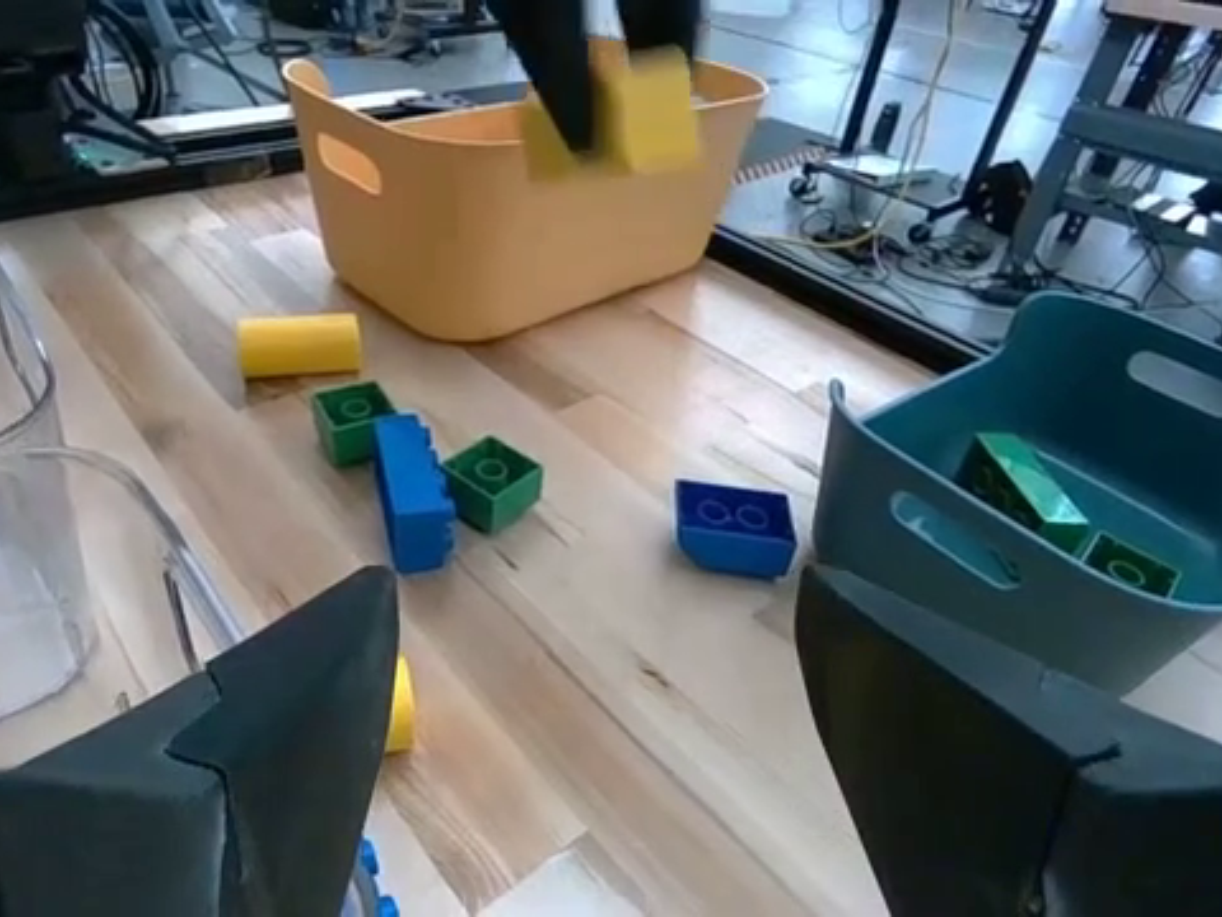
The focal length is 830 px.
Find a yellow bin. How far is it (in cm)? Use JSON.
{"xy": [507, 217], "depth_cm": 41.5}
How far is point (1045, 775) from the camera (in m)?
0.061
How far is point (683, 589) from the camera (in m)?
0.325
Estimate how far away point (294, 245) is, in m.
0.552
